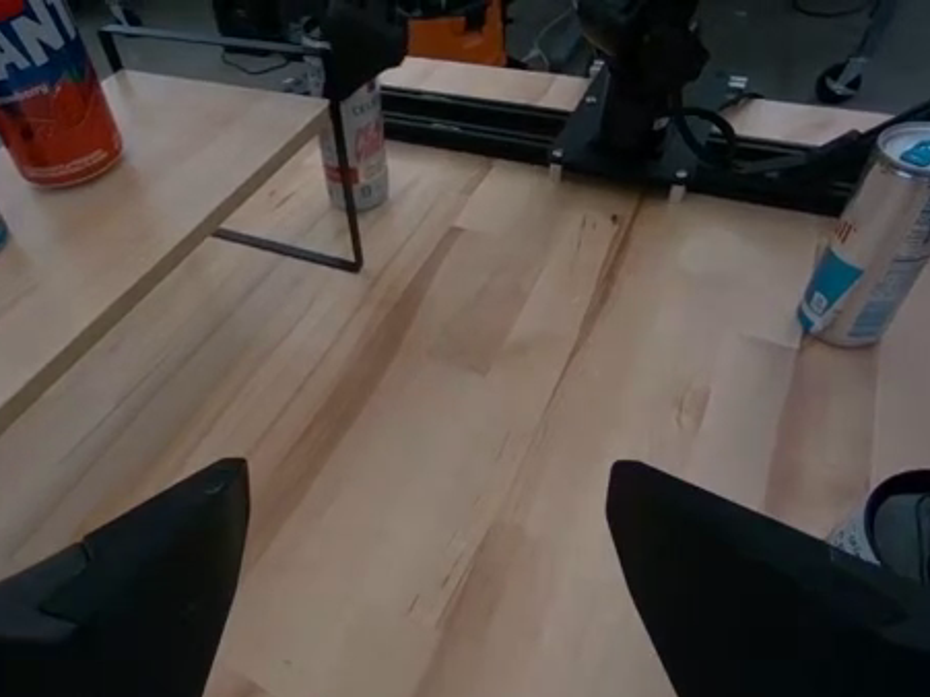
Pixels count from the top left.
claw tip to the can @ <926, 168> distance ... 15.8 in
